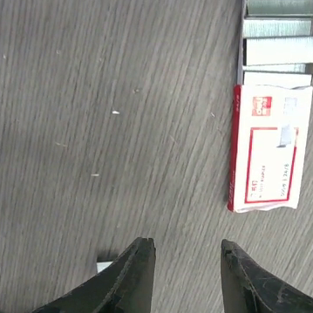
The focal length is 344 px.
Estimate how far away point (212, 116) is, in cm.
18.0
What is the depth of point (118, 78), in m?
0.17
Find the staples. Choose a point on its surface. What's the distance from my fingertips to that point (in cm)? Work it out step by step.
Where the fingertips would meet: pixel (185, 247), depth ≈ 14.9 cm
Staples: pixel (279, 33), depth ≈ 16.2 cm
Ahead = object depth - fingertip depth = 16.2 - 14.9 = 1.3 cm
Right of the fingertips ≈ 4.4 cm
Down from the fingertips ≈ -10.0 cm
Total distance = √(ahead² + right² + down²) = √(1.3² + 4.4² + (-10.0)²) = 11.0 cm
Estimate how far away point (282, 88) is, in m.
0.17
